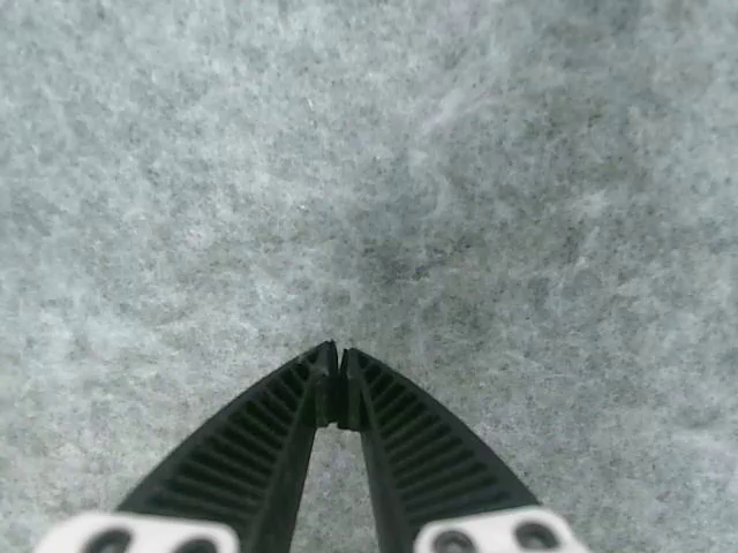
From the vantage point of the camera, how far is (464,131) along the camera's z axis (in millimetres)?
129

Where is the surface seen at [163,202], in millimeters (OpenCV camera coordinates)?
(-54, -19, 130)

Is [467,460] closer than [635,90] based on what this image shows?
Yes

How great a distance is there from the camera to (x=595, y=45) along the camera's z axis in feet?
0.42

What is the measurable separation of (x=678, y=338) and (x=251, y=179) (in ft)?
0.39

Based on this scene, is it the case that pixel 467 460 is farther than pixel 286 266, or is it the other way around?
pixel 286 266

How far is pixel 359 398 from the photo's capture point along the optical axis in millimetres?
114

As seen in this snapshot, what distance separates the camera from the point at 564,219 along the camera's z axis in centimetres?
13.4

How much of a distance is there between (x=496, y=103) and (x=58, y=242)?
0.375ft

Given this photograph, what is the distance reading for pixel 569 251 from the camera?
0.444 ft

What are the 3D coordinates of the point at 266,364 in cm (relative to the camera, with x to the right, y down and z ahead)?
(-3.0, 2.3, 13.7)

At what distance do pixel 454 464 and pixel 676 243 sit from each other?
0.09 m

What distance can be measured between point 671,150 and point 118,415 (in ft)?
0.52

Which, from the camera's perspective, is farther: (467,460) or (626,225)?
(626,225)

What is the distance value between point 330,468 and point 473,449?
62 mm

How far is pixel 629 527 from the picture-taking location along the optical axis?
150mm

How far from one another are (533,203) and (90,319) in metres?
0.12

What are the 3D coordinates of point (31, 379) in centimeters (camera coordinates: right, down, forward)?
(-9.0, 2.7, 13.5)

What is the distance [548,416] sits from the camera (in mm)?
143

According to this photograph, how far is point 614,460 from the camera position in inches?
5.75

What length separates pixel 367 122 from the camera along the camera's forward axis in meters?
0.13
